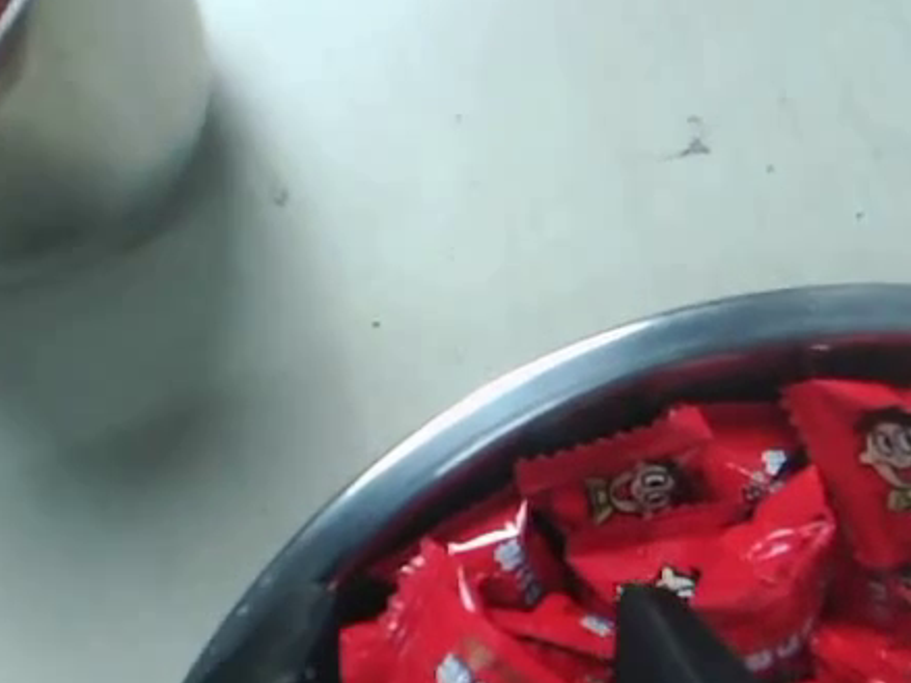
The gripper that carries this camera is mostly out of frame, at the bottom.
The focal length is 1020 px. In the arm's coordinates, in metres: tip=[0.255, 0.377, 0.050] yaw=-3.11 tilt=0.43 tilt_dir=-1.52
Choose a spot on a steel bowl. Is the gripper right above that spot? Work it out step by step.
Steel bowl: pixel (52, 144)
Going straight down, the gripper lands at: (478, 630)
Offset right in the picture ~ -0.056 m
Offset up in the picture ~ 0.063 m
Picture right, in the arm's axes = (cos(yaw), sin(yaw)) = (cos(-3.11), sin(-3.11)) = (-1.000, -0.032)
Picture up, in the arm's axes = (-sin(yaw), cos(yaw)) = (0.032, -1.000)
Move = offset right * picture right + offset up * picture up = -0.056 * (-1.000, -0.032) + 0.063 * (0.032, -1.000) = (0.058, -0.061) m
Target = tip + move = (0.255, 0.377) + (0.058, -0.061) = (0.313, 0.316) m
Length of the move = sqrt(0.058**2 + (-0.061)**2) = 0.084 m
Lined up (within 0.02 m)? 0.084 >= 0.02, so no
